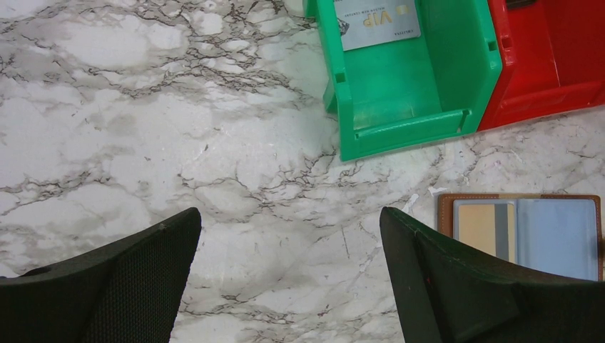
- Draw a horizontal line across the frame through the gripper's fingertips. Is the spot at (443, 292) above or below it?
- Below
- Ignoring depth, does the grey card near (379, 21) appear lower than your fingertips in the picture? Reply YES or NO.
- NO
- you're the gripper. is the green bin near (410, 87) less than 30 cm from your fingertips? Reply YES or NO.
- YES
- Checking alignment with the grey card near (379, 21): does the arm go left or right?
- Right
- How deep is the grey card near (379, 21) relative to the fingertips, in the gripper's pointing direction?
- 212 mm
